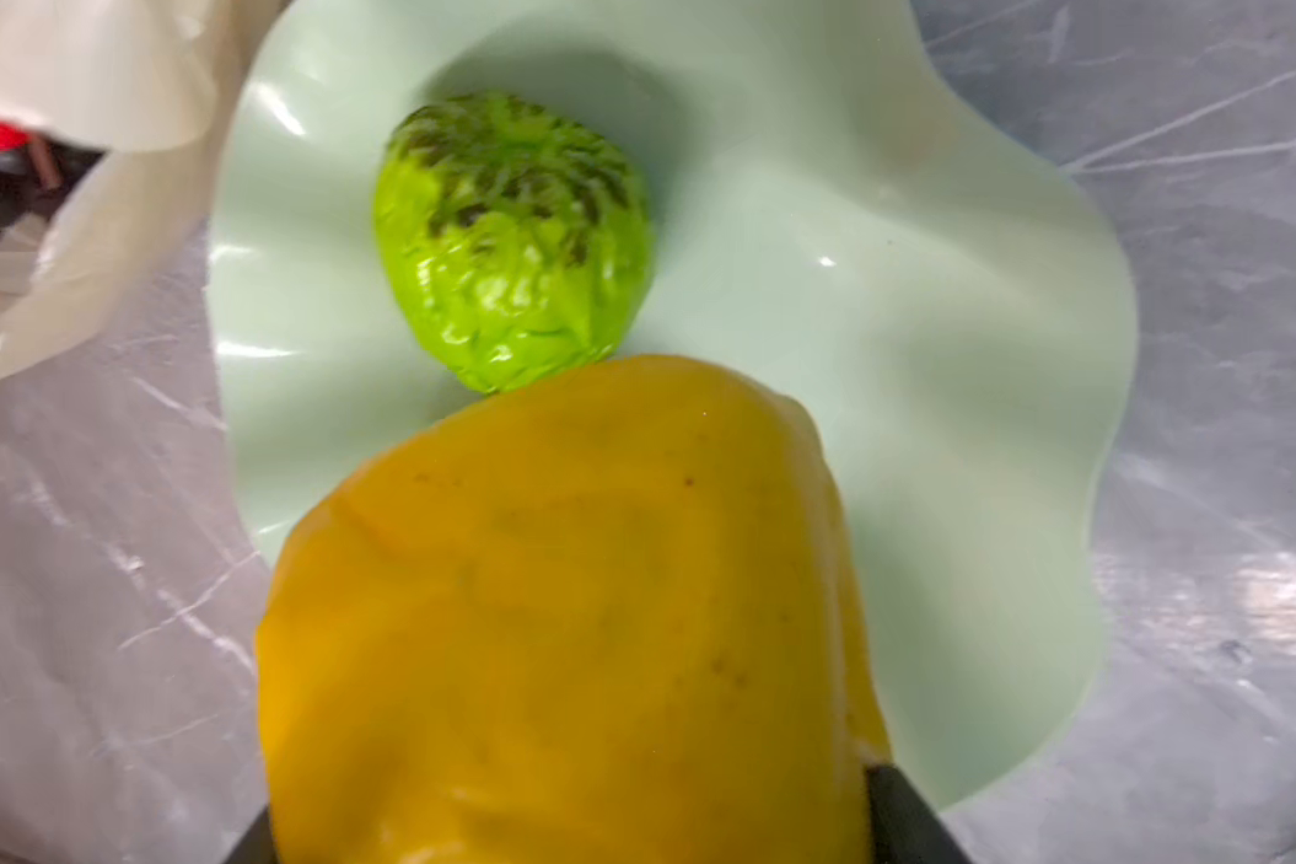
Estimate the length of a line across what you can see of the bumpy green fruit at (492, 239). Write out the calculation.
Actual span ≈ 6.2 cm
Edges: (389, 274), (644, 189)
Apparent span = √((644 - 389)² + (274 - 189)²) = 269 px
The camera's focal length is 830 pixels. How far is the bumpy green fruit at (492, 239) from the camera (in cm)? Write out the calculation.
Distance from the camera = focal length × actual span / apparent span = 830 × 6.2 / 269 = 19.1 cm
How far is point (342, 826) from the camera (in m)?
0.072
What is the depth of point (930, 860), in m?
0.077
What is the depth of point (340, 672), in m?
0.079
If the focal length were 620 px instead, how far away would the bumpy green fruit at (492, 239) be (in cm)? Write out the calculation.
Distance from the camera = focal length × actual span / apparent span = 620 × 6.2 / 269 = 14.3 cm
